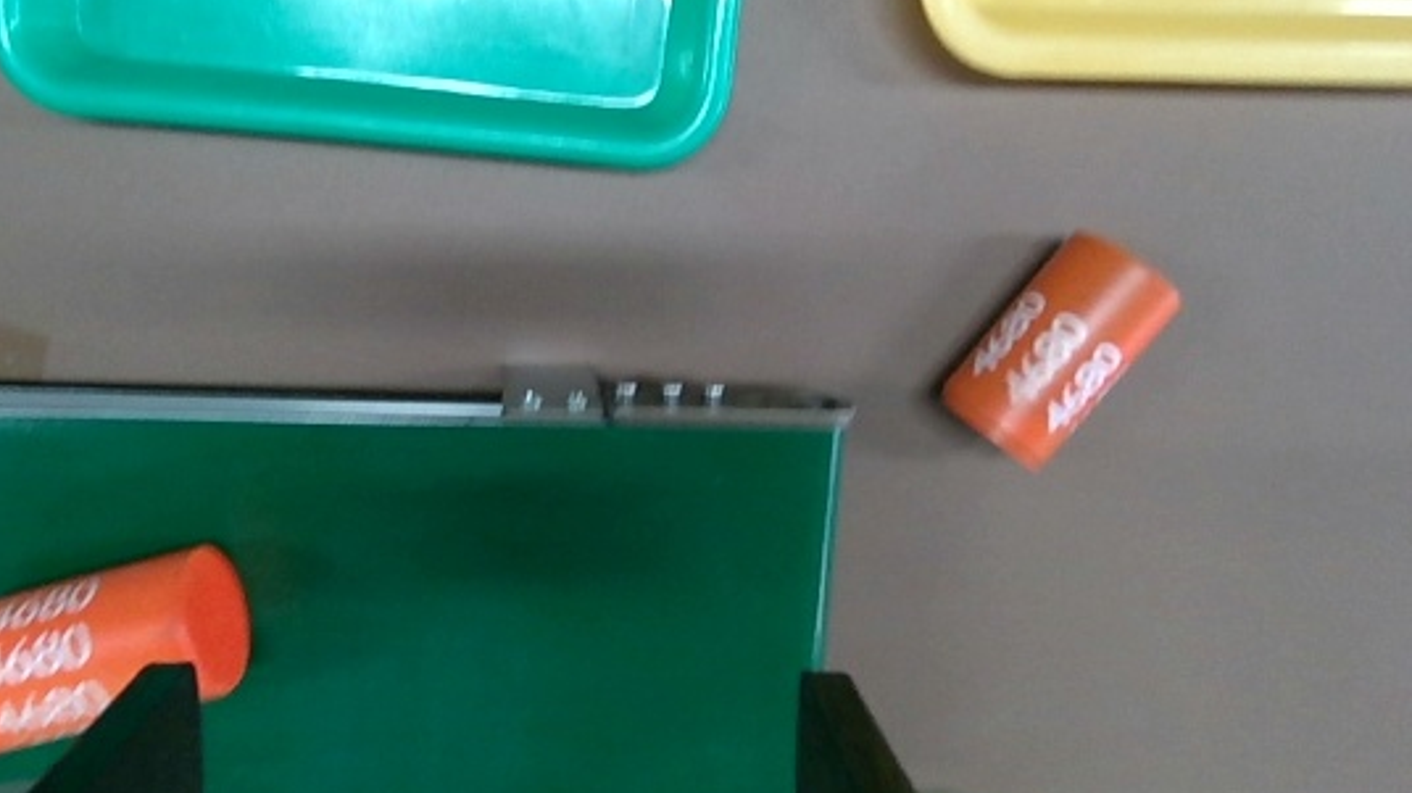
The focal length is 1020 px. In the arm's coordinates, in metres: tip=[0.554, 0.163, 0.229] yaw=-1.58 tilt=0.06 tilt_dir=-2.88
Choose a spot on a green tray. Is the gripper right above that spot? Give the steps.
Green tray: pixel (525, 623)
Spot straight below the gripper: (529, 426)
Error right in the image ≈ -0.002 m
Error up in the image ≈ -0.068 m
Image right, in the arm's axes = (cos(yaw), sin(yaw)) = (cos(-1.58), sin(-1.58)) = (-0.009, -1.000)
Image up, in the arm's axes = (-sin(yaw), cos(yaw)) = (1.000, -0.009)
Move = error right × image right + error up × image up = -0.002 × (-0.009, -1.000) + (-0.068) × (1.000, -0.009) = (-0.068, 0.003) m
Goal = tip + move = (0.554, 0.163) + (-0.068, 0.003) = (0.486, 0.166) m
Length of the move = √((-0.068)² + 0.003²) = 0.068 m
Lined up (within 0.02 m)? 0.068 ≥ 0.02, so no
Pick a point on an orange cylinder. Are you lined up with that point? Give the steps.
Orange cylinder: pixel (27, 665)
Spot straight below the gripper: (529, 426)
Error right in the image ≈ -0.149 m
Error up in the image ≈ -0.061 m
Image right, in the arm's axes = (cos(yaw), sin(yaw)) = (cos(-1.58), sin(-1.58)) = (-0.009, -1.000)
Image up, in the arm's axes = (-sin(yaw), cos(yaw)) = (1.000, -0.009)
Move = error right × image right + error up × image up = -0.149 × (-0.009, -1.000) + (-0.061) × (1.000, -0.009) = (-0.060, 0.150) m
Goal = tip + move = (0.554, 0.163) + (-0.060, 0.150) = (0.494, 0.313) m
Length of the move = √((-0.060)² + 0.150²) = 0.162 m
Lined up (within 0.02 m)? 0.162 ≥ 0.02, so no
